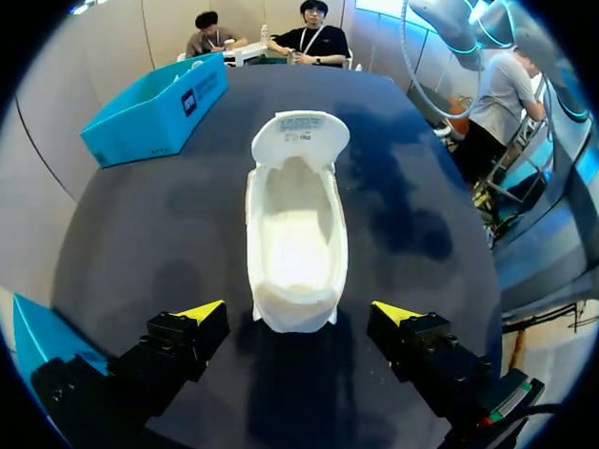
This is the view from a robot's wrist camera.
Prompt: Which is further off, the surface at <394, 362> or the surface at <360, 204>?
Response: the surface at <360, 204>

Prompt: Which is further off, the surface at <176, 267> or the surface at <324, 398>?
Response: the surface at <176, 267>

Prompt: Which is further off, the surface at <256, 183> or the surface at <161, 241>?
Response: the surface at <161, 241>

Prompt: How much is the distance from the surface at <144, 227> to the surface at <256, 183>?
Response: 25.4 centimetres

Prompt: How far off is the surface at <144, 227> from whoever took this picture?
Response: 26.0 centimetres

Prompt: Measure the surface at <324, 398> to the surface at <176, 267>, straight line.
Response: 24.9 centimetres

